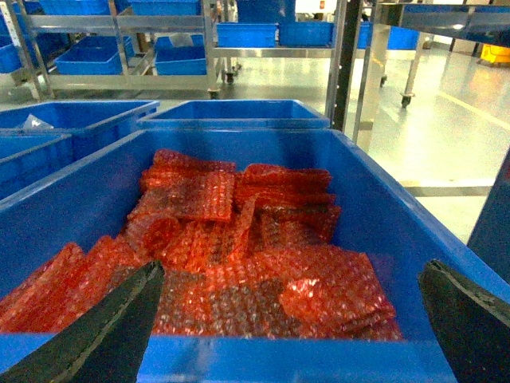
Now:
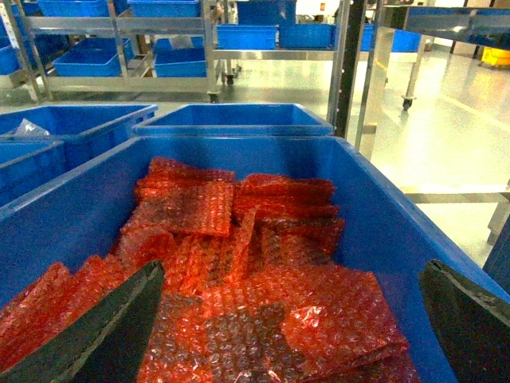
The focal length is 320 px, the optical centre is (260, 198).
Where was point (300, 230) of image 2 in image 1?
[298, 217]
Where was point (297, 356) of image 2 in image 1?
[294, 321]
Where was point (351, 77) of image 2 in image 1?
[348, 74]
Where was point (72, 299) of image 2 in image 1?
[88, 272]
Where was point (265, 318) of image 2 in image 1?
[265, 290]
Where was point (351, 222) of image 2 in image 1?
[346, 208]
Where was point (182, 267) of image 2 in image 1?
[187, 248]
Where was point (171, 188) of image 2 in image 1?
[175, 178]
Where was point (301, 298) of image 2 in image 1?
[298, 272]
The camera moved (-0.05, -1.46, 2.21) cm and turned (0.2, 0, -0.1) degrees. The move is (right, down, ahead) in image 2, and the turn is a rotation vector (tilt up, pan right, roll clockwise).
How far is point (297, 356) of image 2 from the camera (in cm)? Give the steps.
In image 1: (294, 321)
Lens distortion: small
With the camera's turn undone = (294, 321) rotated by (-0.2, 0, 0.1) degrees = (294, 322)
Parallax in y = 322 - 356 = -34 px
Pixels from centre = 322 - 198 = 124 px
Depth = (focal length × move down - pixels from centre × move ahead) / parallax = (320 × (-1.46) - 124 × 2.21) / (-34) = (-467.2 - 274.04) / (-34) = -741.24 / (-34) = 21.8 cm
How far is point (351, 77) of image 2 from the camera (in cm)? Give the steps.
In image 1: (348, 74)
Lens distortion: small
With the camera's turn undone = (348, 74) rotated by (-0.2, 0, 0.1) degrees = (348, 75)
Parallax in x = 348 - 351 = -3 px, too small to triangulate
Depth ≈ 77.4 cm
